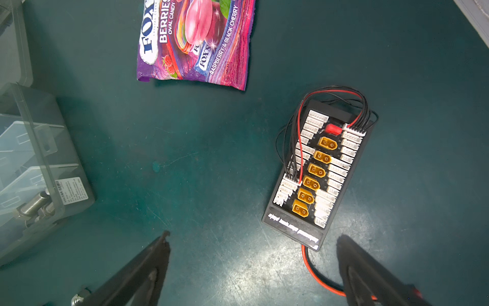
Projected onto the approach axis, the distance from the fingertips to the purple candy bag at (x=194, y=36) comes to 173 millimetres.
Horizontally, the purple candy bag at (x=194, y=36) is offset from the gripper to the left.
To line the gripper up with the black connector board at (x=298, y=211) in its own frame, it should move 49 millimetres to the right and 48 millimetres down.
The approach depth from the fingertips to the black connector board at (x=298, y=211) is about 71 millimetres.
